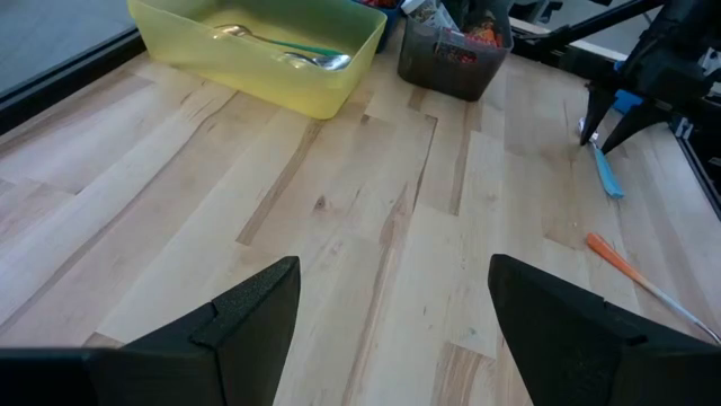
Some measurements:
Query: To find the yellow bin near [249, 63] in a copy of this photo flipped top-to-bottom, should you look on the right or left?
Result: Left
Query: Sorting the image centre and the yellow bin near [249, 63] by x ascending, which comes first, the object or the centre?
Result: The object
